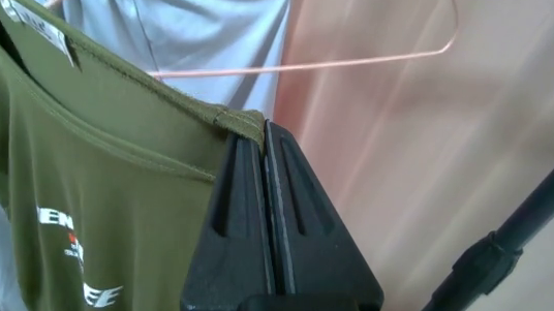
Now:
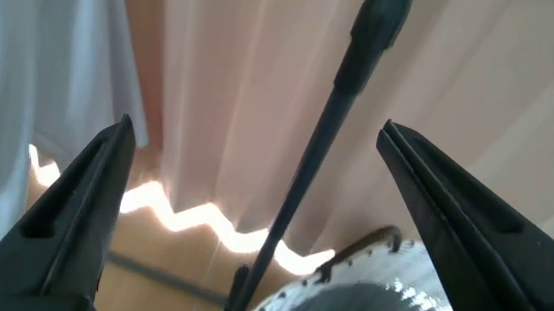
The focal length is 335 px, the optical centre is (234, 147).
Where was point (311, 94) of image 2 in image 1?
[397, 250]
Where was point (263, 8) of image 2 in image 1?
[358, 170]
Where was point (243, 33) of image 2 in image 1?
[337, 185]
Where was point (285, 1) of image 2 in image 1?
[381, 168]
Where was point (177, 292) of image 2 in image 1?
out of view
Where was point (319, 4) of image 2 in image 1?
[414, 177]
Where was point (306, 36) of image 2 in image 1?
[397, 200]
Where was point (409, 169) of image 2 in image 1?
on the gripper
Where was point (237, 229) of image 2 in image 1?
out of view
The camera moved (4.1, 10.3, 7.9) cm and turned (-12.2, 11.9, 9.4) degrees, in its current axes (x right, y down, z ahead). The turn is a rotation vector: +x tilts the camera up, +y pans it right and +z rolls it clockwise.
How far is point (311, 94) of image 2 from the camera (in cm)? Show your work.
Same point in image 1: (397, 250)
Lens distortion: small
Without the rotation = (397, 250) rotated by (12.2, -11.9, -9.4) degrees = (321, 152)
Parallax in y = 152 - 94 = 58 px
Pixels from centre = 152 - 147 = 5 px
Depth = (focal length * move down - pixels from centre * move ahead) / parallax = (335 * 10.3 - 5 * 7.9) / 58 = (3450.5 - 39.5) / 58 = 3411 / 58 = 58.8 cm
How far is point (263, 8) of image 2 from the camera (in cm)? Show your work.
Same point in image 1: (358, 170)
Lens distortion: small
Without the rotation = (358, 170) rotated by (12.2, -11.9, -9.4) degrees = (281, 85)
Parallax in y = 85 - 8 = 77 px
Pixels from centre = 85 - 147 = -62 px
Depth = (focal length * move down - pixels from centre * move ahead) / parallax = (335 * 10.3 - (-62) * 7.9) / 77 = (3450.5 - (-489.8)) / 77 = 3940.3 / 77 = 51.2 cm
